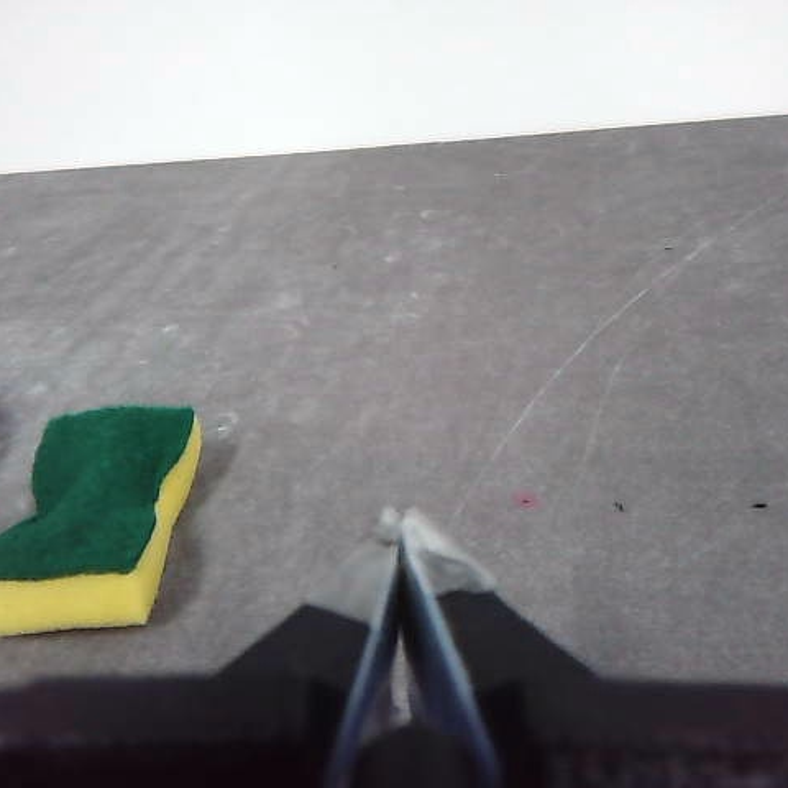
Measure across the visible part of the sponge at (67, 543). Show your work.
Actual size: about 9.9 cm
Edges: (40, 631), (111, 407)
Apparent size = sqrt((111 - 40)^2 + (631 - 407)^2) = 235 px
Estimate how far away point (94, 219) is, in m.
0.67
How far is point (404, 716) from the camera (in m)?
0.23
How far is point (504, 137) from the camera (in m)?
0.74
